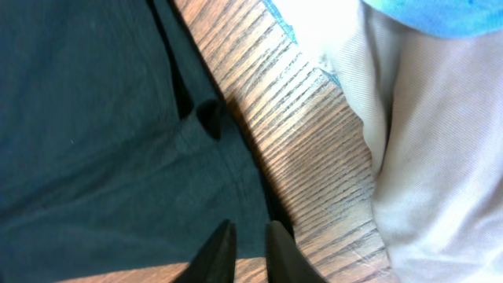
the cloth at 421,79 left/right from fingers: 4.6 cm right
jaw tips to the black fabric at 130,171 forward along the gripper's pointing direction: 7.9 cm
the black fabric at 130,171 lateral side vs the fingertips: left
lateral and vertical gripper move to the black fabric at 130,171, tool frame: 8.3 cm left / 2.2 cm down
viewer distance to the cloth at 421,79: 6.7 cm
